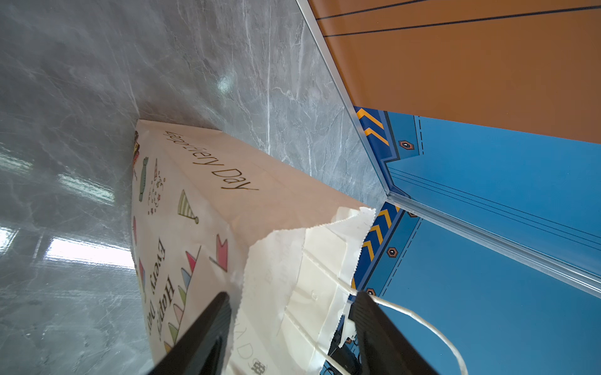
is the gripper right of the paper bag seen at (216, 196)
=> yes
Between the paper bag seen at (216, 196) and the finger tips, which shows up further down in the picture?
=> the finger tips
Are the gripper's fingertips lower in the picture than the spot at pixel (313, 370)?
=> no
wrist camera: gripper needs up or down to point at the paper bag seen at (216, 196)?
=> up
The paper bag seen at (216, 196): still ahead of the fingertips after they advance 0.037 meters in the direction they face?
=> yes
